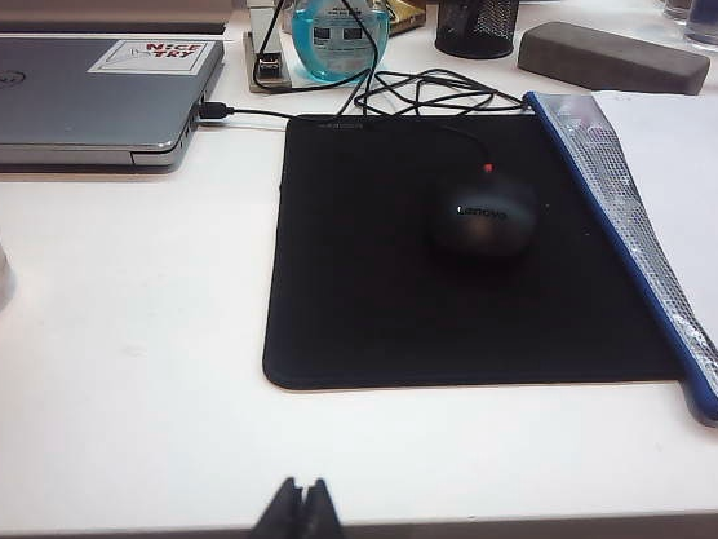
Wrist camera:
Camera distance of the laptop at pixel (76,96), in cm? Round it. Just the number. 45
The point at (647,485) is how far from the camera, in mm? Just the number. 221
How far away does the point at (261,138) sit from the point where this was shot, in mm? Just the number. 447
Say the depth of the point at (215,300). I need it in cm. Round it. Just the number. 30
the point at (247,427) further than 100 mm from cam Yes
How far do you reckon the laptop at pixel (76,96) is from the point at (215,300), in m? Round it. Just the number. 0.25
